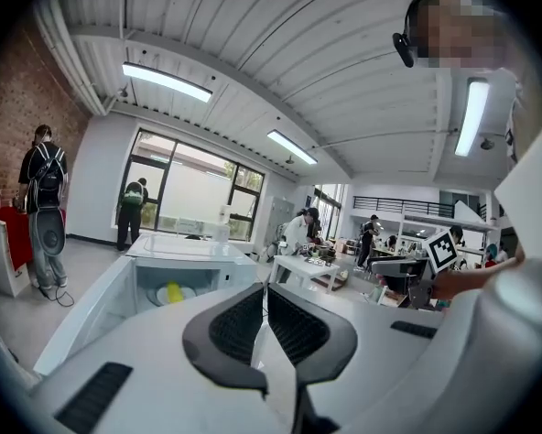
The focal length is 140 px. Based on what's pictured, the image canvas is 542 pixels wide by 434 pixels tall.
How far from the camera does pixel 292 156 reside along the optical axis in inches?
134.98

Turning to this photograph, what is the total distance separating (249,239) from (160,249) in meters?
4.06

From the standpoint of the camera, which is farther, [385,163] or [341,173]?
[341,173]

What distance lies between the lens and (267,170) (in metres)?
4.23

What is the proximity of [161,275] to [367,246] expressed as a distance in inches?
200.35

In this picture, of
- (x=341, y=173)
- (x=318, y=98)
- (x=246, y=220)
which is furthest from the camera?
(x=246, y=220)

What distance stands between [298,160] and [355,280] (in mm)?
3463

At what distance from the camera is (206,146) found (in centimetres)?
298.2

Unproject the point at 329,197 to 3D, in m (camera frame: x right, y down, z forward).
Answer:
(2.427, -0.820, 5.530)

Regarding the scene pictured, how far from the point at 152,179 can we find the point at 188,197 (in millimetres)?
959

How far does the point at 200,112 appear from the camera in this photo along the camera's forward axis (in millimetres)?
2128

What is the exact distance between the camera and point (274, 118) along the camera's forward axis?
2133mm

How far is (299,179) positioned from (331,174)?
1.22 m

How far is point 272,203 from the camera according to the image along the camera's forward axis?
383.9 cm

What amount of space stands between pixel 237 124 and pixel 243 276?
2.92m

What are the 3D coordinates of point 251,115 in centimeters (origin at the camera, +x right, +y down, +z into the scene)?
(-34.2, -182.1, 214.9)

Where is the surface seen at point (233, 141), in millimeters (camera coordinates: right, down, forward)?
(-961, -1937, 3210)

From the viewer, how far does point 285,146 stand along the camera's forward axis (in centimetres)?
229.8

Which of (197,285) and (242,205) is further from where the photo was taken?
(242,205)

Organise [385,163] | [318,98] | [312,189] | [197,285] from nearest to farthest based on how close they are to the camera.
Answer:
[197,285] < [318,98] < [385,163] < [312,189]

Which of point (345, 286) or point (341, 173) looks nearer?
point (345, 286)

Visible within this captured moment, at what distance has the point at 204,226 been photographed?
3.46m

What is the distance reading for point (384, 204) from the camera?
550.6cm
